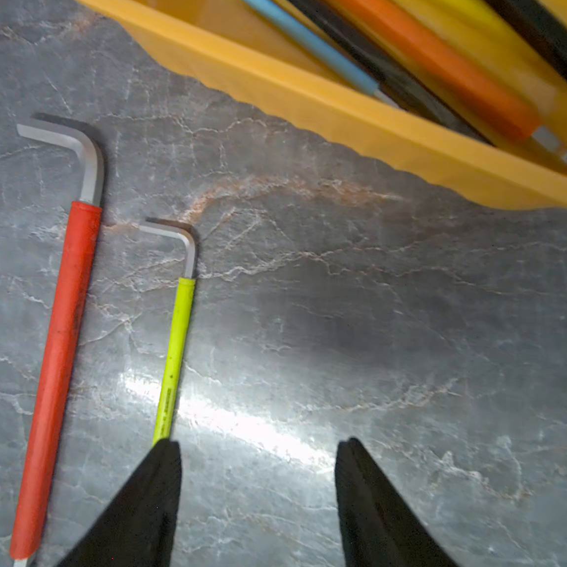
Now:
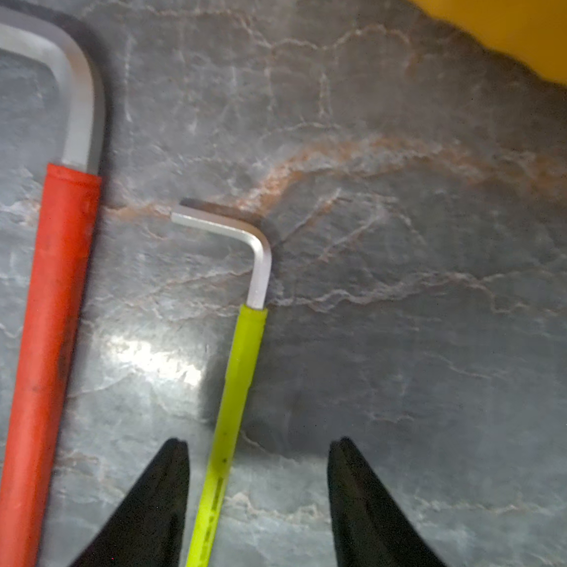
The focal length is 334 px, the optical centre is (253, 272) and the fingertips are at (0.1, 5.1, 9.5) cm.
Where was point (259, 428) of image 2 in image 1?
[195, 359]
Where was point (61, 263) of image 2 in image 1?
[77, 256]
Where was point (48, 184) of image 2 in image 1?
[72, 212]
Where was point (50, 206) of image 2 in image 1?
[72, 225]
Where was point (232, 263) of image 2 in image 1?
[176, 254]
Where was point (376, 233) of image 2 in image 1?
[256, 231]
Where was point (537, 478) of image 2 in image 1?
[371, 384]
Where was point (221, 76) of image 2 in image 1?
[167, 149]
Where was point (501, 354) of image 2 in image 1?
[337, 301]
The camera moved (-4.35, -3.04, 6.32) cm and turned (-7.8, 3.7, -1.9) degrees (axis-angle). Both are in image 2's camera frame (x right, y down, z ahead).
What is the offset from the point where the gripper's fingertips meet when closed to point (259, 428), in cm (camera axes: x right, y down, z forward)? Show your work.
In image 1: (195, 359)
Lens distortion: small
With the camera's turn undone = (195, 359) rotated by (7.8, -3.7, 1.9) degrees = (172, 310)
Disparity in y = 310 − 428 = -118 px
Pixels from centre = 310 − 272 = 38 px
Depth = (focal length × move down − pixels from centre × move ahead) ÷ disparity = (334 × (-3.04) − 38 × 6.32) ÷ (-118) = (-1015.36 − 240.16) ÷ (-118) = -1255.52 ÷ (-118) = 10.6 cm
Right of the camera ≈ 0.2 cm
Down from the camera ≈ 4.7 cm
Offset = (right, down, depth) − fingertips = (0.2, 4.7, 10.6) − (0.1, 5.1, 9.5) = (0.1, -0.4, 1.1) cm
Is that point where the fingertips would close? maybe
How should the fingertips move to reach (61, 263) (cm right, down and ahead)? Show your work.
In image 1: (77, 256)
Lens distortion: small
With the camera's turn undone = (77, 256) rotated by (7.8, -3.7, 1.9) degrees = (46, 202)
Disparity in y = 202 − 263 = -61 px
Pixels from centre = 202 − 272 = -70 px
Depth = (focal length × move down − pixels from centre × move ahead) ÷ disparity = (334 × (-3.04) − (-70) × 6.32) ÷ (-61) = (-1015.36 − (-442.4)) ÷ (-61) = -572.96 ÷ (-61) = 9.4 cm
Right of the camera = (x − centre x) × depth ÷ focal length = (61 − 253) × 9.4 ÷ 334 = -5.4 cm
Down from the camera = (y − centre y) × depth ÷ focal length = (263 − 272) × 9.4 ÷ 334 = -0.3 cm
Offset = (right, down, depth) − fingertips = (-5.4, -0.3, 9.4) − (0.1, 5.1, 9.5) = (-5.5, -5.4, -0.1) cm
Is that point where the fingertips would close? no
